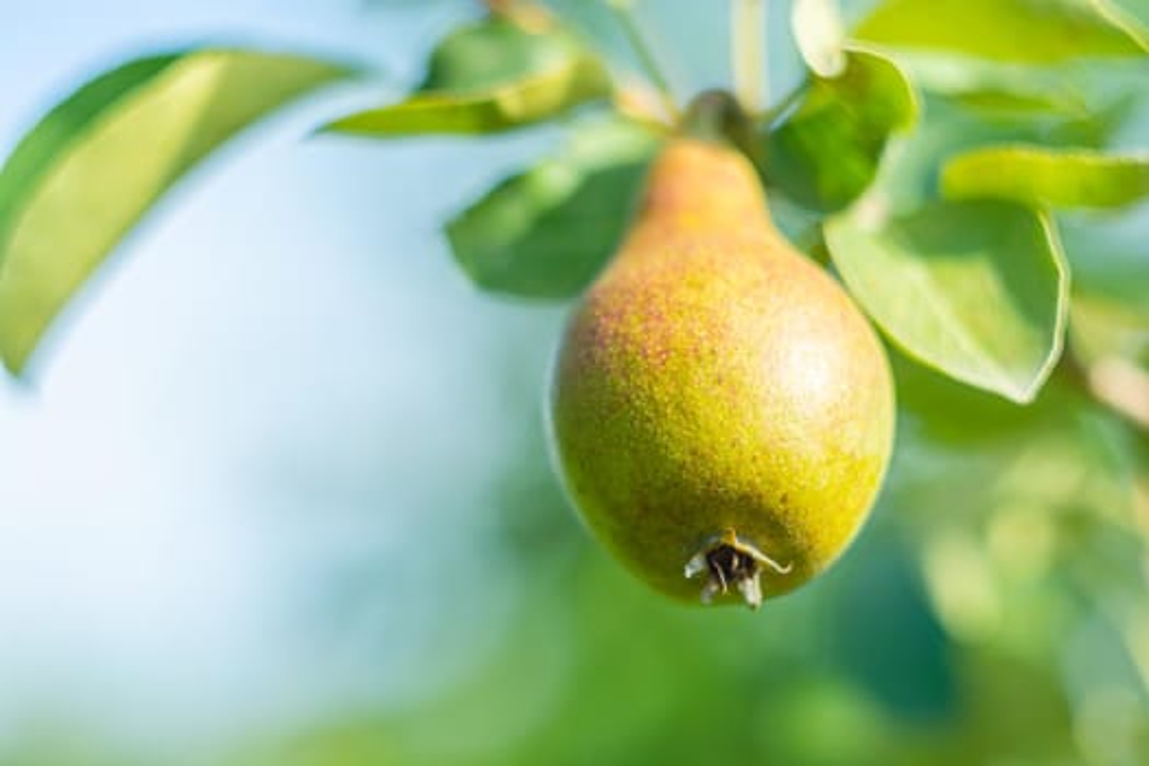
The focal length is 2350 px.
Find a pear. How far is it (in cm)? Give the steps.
Position in the image: (721, 395)
Edges: (686, 136), (743, 600)
Apparent size = √((743 - 686)² + (600 - 136)²) = 467 px
True size ≈ 7.5 cm
Depth = focal length · true size / apparent size = 2350 · 7.5 / 467 = 37.7 cm
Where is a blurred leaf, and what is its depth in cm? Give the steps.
Position in the image: (491, 84)
Edges: (325, 128), (596, 57)
Apparent size = √((596 - 325)² + (128 - 57)²) = 280 px
True size ≈ 5.6 cm
Depth = focal length · true size / apparent size = 2350 · 5.6 / 280 = 47.0 cm
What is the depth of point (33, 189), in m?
0.45
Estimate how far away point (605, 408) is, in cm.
37.6
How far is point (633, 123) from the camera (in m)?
0.49
